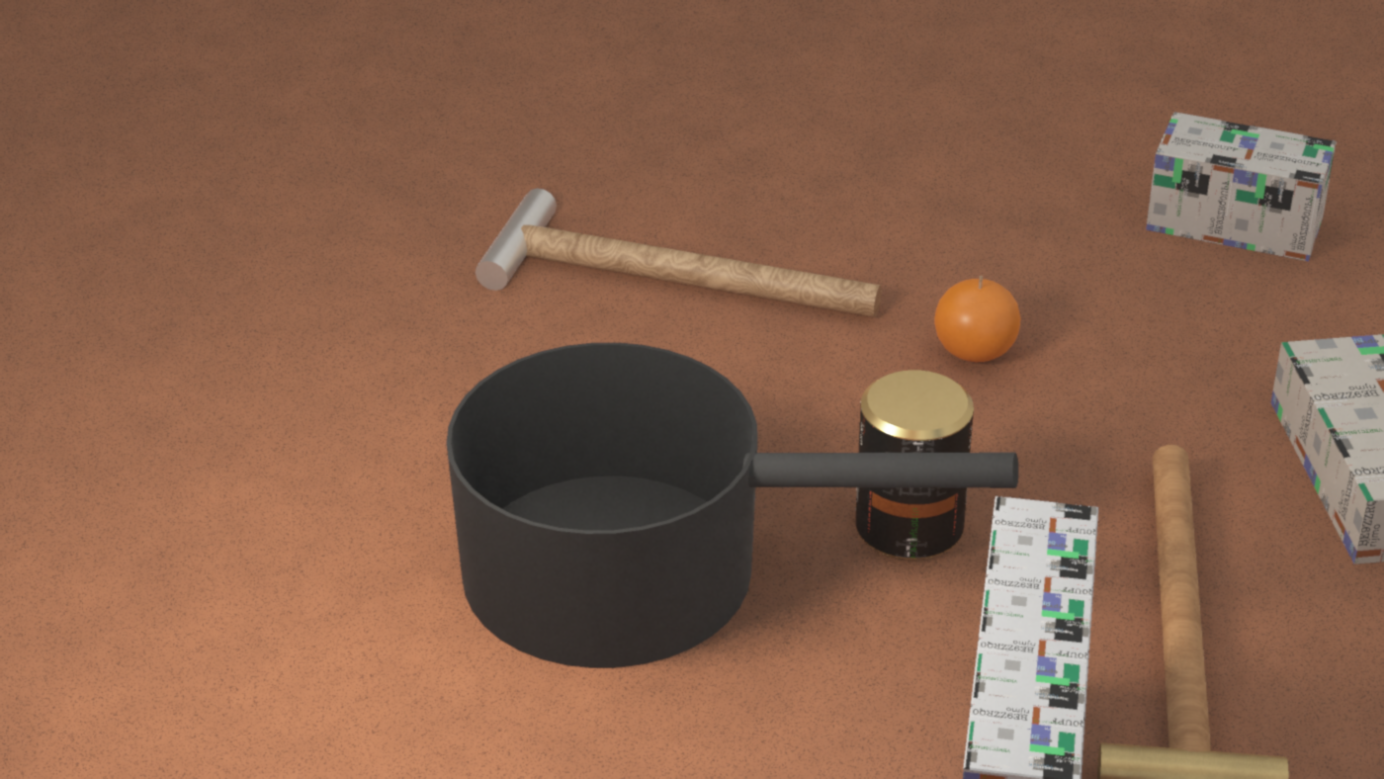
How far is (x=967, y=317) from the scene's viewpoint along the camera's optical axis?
179.4cm

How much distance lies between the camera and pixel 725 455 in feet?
5.424

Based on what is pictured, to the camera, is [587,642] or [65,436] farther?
[65,436]

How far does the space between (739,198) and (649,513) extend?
41.4 centimetres

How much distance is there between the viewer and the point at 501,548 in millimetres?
1533

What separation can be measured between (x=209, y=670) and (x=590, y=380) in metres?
0.320

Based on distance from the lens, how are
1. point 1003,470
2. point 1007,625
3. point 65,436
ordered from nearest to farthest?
1. point 1007,625
2. point 1003,470
3. point 65,436

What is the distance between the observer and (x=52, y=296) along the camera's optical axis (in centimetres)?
190.5

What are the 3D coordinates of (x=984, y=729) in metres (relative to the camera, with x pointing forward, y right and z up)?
(1.298, 0.155, -0.180)

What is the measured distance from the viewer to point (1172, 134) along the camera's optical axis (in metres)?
1.950

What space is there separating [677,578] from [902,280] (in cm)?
46.5

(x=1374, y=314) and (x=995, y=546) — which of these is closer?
(x=995, y=546)

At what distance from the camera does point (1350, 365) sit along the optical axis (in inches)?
68.15

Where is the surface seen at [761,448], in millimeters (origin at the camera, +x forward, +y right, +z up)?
(1749, 50, -42)

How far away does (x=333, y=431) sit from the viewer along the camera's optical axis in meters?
1.766

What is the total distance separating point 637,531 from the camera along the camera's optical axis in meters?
1.499

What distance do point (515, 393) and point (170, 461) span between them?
27.1 cm
